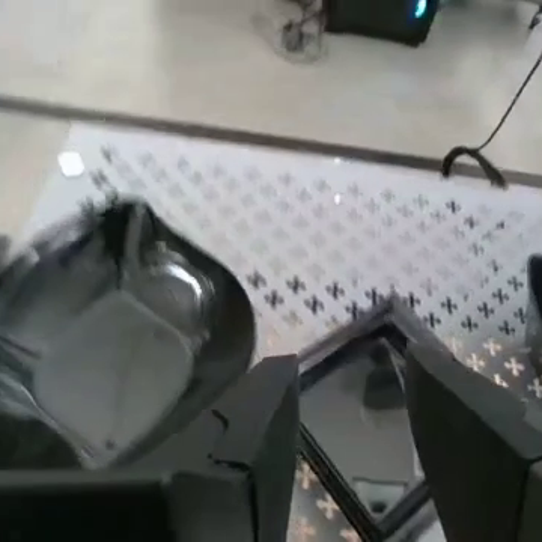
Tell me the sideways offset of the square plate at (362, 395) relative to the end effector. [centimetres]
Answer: 1.0 cm to the right or so.
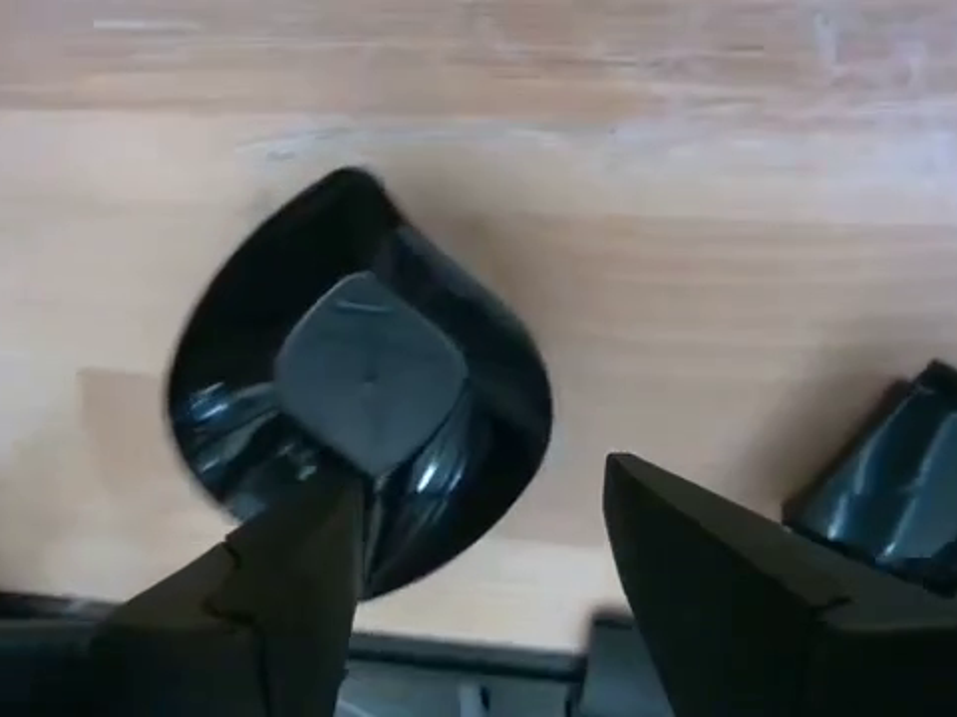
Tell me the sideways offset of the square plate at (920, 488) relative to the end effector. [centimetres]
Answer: 11.1 cm to the right or so.
